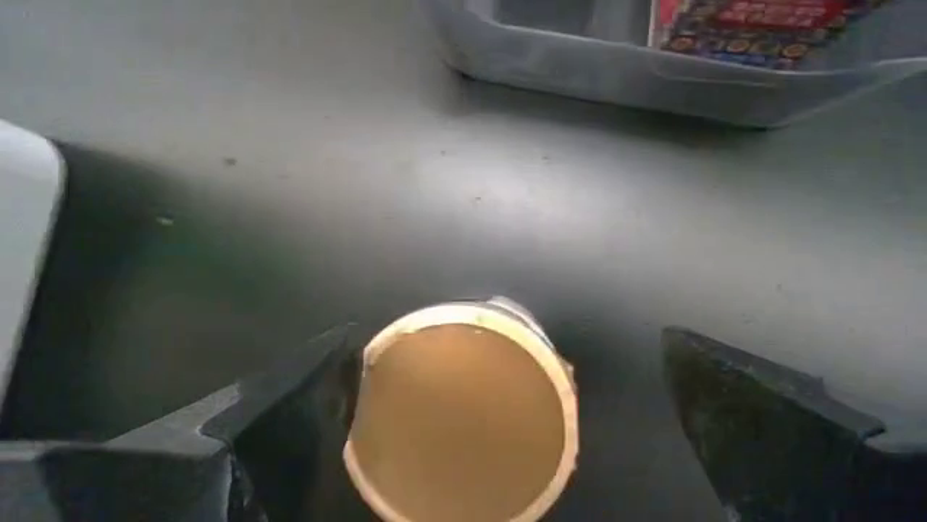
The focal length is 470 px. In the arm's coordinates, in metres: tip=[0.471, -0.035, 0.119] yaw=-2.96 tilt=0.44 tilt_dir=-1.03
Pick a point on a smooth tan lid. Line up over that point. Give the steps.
Smooth tan lid: at (461, 447)
Going straight down, the gripper lands at: (515, 346)
Gap right in the picture ≈ -0.012 m
Gap up in the picture ≈ -0.023 m
Picture right, in the arm's axes = (cos(yaw), sin(yaw)) = (cos(-2.96), sin(-2.96)) = (-0.984, -0.181)
Picture up, in the arm's axes = (-sin(yaw), cos(yaw)) = (0.181, -0.984)
Move = gap right * picture right + gap up * picture up = -0.012 * (-0.984, -0.181) + (-0.023) * (0.181, -0.984) = (0.008, 0.025) m
Goal = tip + move = (0.471, -0.035) + (0.008, 0.025) = (0.479, -0.010) m
Distance to move = sqrt(0.008^2 + 0.025^2) = 0.026 m
Lined up before moving (within 0.02 m)? 0.026 >= 0.02, so no
